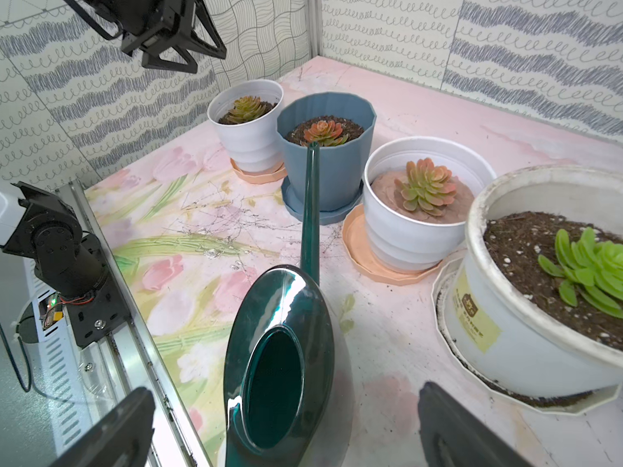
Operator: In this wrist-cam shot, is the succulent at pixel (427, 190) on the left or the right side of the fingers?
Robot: right
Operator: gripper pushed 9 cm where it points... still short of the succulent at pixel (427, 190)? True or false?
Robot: true
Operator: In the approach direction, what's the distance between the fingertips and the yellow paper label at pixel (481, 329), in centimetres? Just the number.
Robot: 12.3
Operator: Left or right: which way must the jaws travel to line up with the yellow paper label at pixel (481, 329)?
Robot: right
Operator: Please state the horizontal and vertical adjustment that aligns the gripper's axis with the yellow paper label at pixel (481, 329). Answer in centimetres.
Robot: 17.4 to the right, 8.5 down
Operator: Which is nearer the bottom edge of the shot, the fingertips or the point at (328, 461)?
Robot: the point at (328, 461)
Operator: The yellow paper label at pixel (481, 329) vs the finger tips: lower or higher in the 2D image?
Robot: higher
